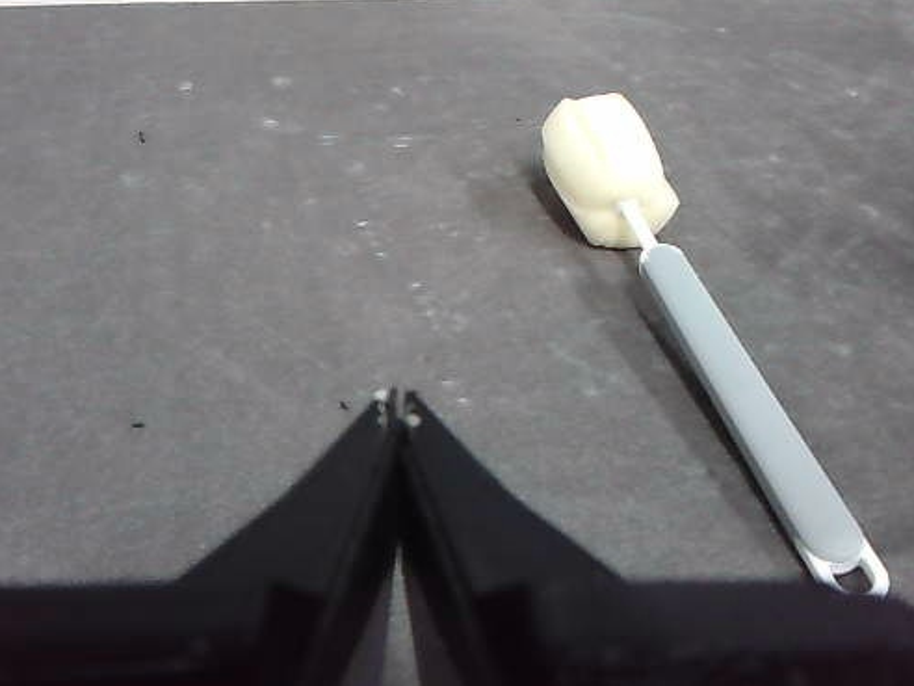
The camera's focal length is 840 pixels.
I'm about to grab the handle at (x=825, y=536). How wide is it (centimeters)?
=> Around 2.0cm, I'd say.
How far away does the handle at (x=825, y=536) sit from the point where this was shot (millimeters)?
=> Around 255mm.
